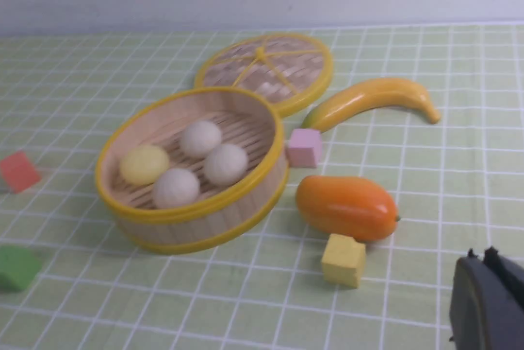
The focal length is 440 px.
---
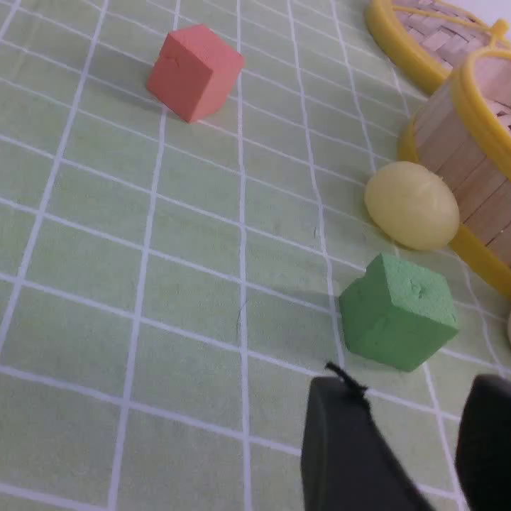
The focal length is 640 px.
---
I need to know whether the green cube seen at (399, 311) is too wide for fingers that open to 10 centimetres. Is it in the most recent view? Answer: No.
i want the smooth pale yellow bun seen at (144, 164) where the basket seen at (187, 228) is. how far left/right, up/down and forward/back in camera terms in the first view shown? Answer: Right by 6.6 centimetres, down by 7.0 centimetres, back by 5.8 centimetres.
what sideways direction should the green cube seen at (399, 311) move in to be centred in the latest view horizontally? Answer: Left.
